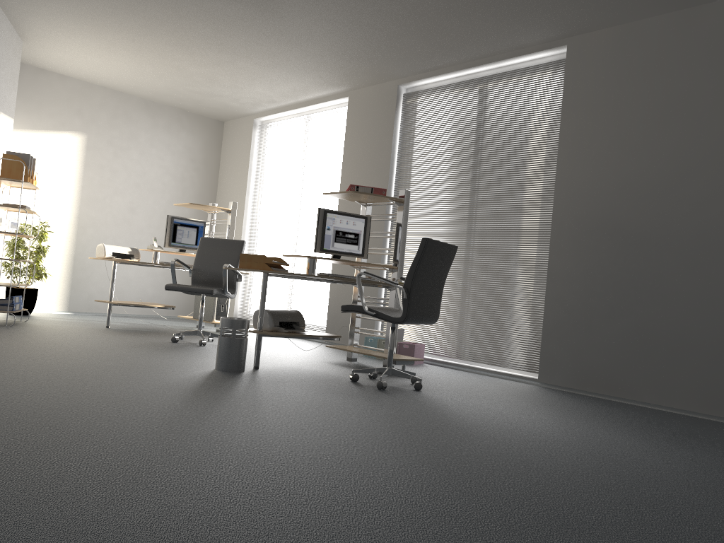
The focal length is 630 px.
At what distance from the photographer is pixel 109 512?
5.45 ft

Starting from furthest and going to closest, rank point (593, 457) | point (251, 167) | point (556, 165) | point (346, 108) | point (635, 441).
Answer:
point (251, 167) → point (346, 108) → point (556, 165) → point (635, 441) → point (593, 457)

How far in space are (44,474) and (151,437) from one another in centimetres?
57

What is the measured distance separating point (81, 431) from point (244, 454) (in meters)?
0.66

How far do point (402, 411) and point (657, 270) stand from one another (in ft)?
7.95

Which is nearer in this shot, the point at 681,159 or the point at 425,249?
the point at 425,249

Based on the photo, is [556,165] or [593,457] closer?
[593,457]

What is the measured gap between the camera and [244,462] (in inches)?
87.8

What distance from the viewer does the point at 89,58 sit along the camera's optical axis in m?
7.15

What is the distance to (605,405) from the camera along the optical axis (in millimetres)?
4507

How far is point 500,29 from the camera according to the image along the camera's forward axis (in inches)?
211

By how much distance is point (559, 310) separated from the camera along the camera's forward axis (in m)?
5.22

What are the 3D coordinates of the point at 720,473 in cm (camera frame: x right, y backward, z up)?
(158, -277, -89)

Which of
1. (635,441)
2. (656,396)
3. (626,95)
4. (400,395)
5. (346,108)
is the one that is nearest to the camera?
(635,441)

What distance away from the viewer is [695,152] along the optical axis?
4.56m

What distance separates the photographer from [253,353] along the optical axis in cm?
559

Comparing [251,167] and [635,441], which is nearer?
[635,441]

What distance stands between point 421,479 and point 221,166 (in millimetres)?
7870

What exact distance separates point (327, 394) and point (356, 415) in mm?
598

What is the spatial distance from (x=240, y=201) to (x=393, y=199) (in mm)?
4073

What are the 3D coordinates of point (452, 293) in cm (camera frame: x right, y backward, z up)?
(89, -612, -22)

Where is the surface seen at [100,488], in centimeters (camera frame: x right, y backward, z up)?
(-76, -183, -63)

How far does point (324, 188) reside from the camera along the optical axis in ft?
25.4
